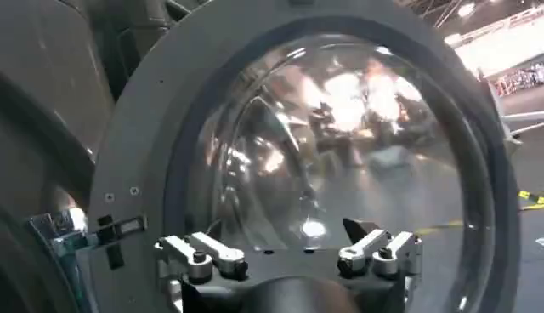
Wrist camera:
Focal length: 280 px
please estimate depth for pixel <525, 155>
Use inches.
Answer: Around 102 in
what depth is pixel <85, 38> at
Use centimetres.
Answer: Around 32 cm
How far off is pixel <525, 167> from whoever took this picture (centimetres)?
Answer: Around 222 cm
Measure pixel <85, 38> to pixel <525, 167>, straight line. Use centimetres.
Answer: Around 294 cm
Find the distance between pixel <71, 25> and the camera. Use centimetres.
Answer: Around 31 cm
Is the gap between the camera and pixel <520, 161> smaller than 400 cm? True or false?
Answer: True
